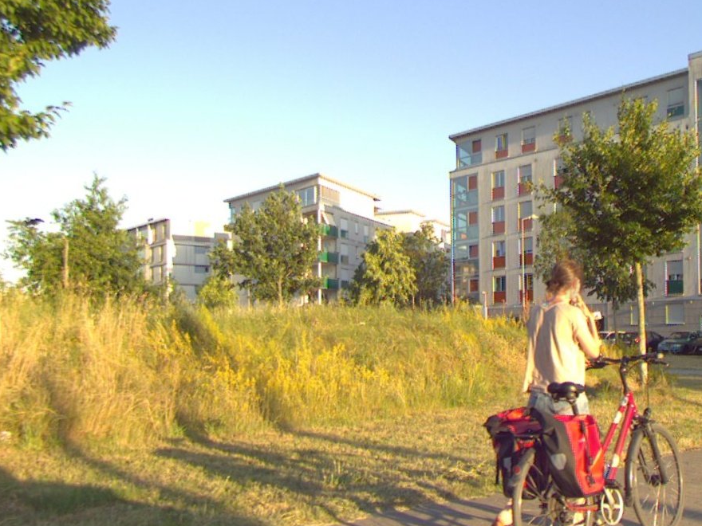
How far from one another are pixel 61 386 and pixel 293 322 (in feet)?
21.2

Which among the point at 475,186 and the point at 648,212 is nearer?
the point at 648,212

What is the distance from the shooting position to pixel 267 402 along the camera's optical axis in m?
10.4

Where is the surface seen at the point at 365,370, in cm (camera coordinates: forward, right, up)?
(1156, 23, -153)

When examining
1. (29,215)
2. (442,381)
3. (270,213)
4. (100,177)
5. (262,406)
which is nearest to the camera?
(262,406)

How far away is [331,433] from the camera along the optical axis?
954cm

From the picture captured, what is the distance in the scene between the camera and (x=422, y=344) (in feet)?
48.5

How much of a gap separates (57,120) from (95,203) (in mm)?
30614

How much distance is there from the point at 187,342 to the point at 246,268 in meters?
16.9

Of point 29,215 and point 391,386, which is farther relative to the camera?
point 29,215

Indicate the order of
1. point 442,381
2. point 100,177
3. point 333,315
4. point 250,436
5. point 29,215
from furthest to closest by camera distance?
point 100,177 → point 29,215 → point 333,315 → point 442,381 → point 250,436

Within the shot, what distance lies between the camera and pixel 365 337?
15.0 m

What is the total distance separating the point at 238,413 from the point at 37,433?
2.66 m

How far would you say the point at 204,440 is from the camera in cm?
905

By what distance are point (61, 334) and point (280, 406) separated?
292 cm

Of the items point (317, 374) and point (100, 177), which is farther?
point (100, 177)

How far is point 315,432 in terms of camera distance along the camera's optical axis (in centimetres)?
979

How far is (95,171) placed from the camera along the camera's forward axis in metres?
35.6

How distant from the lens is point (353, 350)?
14238 mm

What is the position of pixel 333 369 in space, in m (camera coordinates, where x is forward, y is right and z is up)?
(12.22, -0.25, -1.60)

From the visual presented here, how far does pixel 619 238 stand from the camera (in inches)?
561

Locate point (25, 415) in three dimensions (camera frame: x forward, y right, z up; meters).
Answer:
(8.47, -3.43, -1.56)

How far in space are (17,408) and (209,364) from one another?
3732 millimetres
